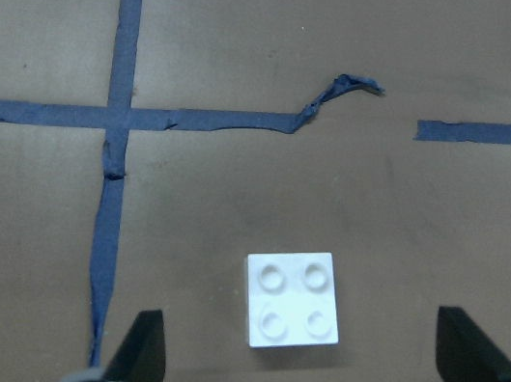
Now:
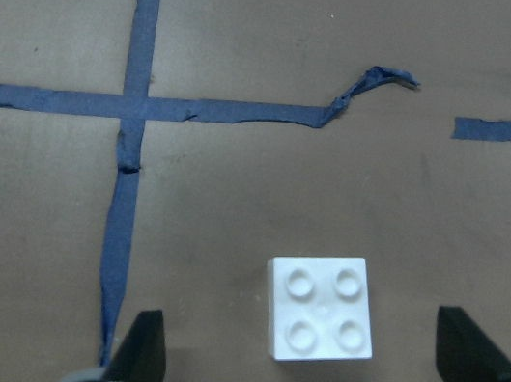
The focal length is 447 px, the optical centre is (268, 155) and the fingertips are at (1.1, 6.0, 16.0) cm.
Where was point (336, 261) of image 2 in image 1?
[305, 257]
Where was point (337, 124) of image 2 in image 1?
[308, 130]
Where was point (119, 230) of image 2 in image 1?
[106, 232]
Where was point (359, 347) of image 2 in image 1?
[326, 333]
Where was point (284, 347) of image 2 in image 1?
[258, 336]
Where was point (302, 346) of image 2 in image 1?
[274, 334]
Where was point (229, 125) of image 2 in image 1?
[207, 133]
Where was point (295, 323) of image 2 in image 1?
[268, 313]
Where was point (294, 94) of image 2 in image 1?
[267, 102]
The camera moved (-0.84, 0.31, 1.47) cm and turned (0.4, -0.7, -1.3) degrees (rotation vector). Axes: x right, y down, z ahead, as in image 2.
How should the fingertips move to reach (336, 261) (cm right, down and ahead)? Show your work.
In image 1: (305, 257)
Lens distortion: small
With the camera's turn undone = (305, 257) rotated by (-0.4, 0.7, 1.3) degrees = (308, 261)
Disparity in x = 308 - 336 = -28 px
Pixels from centre = 308 - 268 = 40 px
Depth = (focal length * move right - pixels from centre * move ahead) / disparity = (447 * (-0.84) - 40 * 1.47) / (-28) = (-375.48 - 58.8) / (-28) = -434.28 / (-28) = 15.5 cm
Right of the camera = (x - centre x) * depth / focal length = (336 - 268) * 15.5 / 447 = 2.4 cm
Down from the camera = (y - centre y) * depth / focal length = (261 - 155) * 15.5 / 447 = 3.7 cm
From the fingertips = (right, down, depth) - fingertips = (2.4, 3.7, 15.5) - (1.1, 6.0, 16.0) = (1.3, -2.3, -0.5) cm
Is that point where the fingertips would close? no
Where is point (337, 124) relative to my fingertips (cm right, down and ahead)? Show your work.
In image 1: (308, 130)
Lens distortion: small
With the camera's turn undone = (308, 130) rotated by (-0.4, 0.7, 1.3) degrees = (314, 134)
Disparity in x = 314 - 337 = -23 px
Pixels from centre = 314 - 268 = 46 px
Depth = (focal length * move right - pixels from centre * move ahead) / disparity = (447 * (-0.84) - 46 * 1.47) / (-23) = (-375.48 - 67.62) / (-23) = -443.1 / (-23) = 19.3 cm
Right of the camera = (x - centre x) * depth / focal length = (337 - 268) * 19.3 / 447 = 3.0 cm
Down from the camera = (y - centre y) * depth / focal length = (124 - 155) * 19.3 / 447 = -1.3 cm
From the fingertips = (right, down, depth) - fingertips = (3.0, -1.3, 19.3) - (1.1, 6.0, 16.0) = (1.9, -7.3, 3.3) cm
Is that point where the fingertips would close? no
